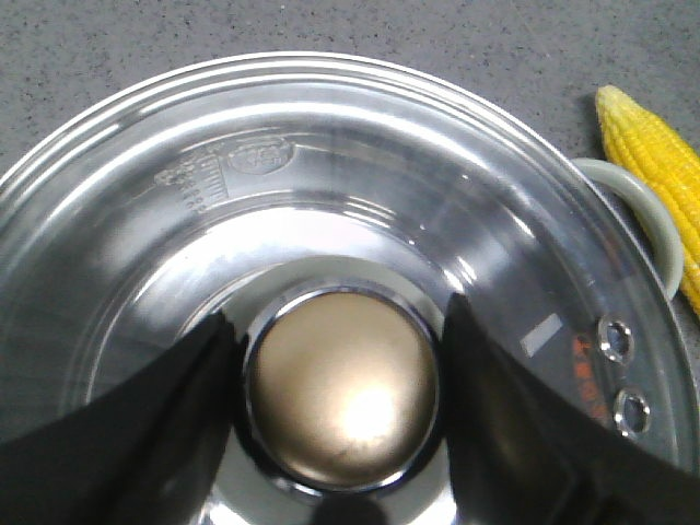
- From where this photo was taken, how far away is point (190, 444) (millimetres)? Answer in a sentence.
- Seen from the camera, point (190, 444) lies at a depth of 88 mm.
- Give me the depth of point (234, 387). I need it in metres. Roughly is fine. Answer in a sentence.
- The z-distance from the camera to point (234, 387) is 0.11 m.
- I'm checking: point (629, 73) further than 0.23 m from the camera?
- yes
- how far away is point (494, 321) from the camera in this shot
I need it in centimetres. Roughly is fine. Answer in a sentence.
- Seen from the camera, point (494, 321) lies at a depth of 21 cm.
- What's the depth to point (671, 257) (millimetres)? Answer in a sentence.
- Point (671, 257) sits 207 mm from the camera.
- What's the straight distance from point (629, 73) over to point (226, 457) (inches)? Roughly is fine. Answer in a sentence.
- As the crow flies, point (629, 73) to point (226, 457) is 16 in.
